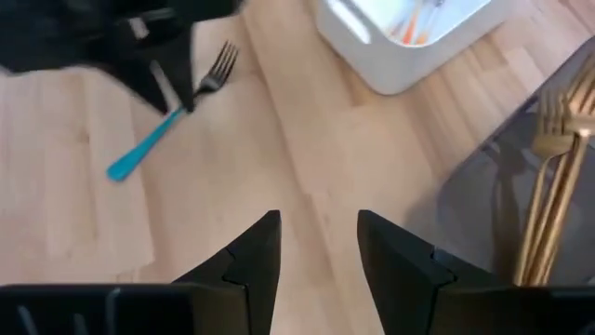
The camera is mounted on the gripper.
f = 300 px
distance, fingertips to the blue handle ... 246 mm
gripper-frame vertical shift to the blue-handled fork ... 32 mm up
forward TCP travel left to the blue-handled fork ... 227 mm
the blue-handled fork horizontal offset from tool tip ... 95 mm left
